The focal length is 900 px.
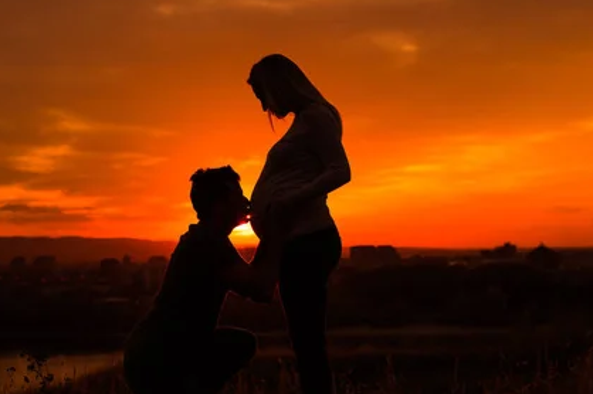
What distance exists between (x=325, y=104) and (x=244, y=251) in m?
1.30

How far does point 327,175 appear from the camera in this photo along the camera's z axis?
5495 millimetres

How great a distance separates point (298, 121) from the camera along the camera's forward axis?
571 centimetres

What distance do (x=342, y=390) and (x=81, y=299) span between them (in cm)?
7334

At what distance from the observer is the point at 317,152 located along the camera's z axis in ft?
18.5

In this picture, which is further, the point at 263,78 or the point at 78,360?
the point at 78,360

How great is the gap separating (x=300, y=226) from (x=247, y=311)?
172 ft

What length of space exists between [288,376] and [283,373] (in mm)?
183

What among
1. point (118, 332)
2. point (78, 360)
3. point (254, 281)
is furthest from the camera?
point (118, 332)

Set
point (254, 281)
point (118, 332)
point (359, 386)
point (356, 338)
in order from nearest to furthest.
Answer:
point (254, 281), point (359, 386), point (356, 338), point (118, 332)

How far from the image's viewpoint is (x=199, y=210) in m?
5.53

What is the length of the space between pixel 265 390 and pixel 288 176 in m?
3.36

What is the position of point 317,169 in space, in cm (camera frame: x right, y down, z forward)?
(13, -17, 571)

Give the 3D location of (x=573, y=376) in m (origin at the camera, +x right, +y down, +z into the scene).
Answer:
(2.60, 1.69, 8.60)

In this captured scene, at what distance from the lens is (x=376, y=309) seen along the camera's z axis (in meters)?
72.6

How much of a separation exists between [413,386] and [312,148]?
3940 mm

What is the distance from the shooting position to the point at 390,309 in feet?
240

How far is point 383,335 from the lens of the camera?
5672 cm

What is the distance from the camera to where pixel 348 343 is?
1980 inches

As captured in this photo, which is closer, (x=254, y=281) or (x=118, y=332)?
(x=254, y=281)

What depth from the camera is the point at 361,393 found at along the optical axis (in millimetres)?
8019

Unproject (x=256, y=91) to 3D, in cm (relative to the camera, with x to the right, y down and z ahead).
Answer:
(-26, -69, 587)

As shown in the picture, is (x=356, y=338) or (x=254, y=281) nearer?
(x=254, y=281)
